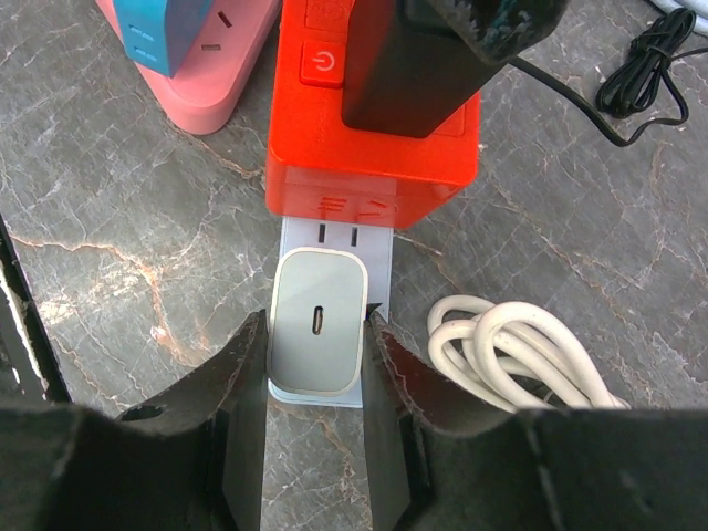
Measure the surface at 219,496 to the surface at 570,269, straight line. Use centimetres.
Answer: 20.6 centimetres.
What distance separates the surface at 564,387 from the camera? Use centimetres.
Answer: 18.5 centimetres.
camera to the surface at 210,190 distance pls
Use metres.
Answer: 0.210 metres.
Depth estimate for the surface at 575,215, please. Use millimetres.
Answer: 233 millimetres.
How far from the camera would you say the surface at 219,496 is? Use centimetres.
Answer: 6.1 centimetres.
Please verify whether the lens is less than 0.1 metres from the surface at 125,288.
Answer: No.
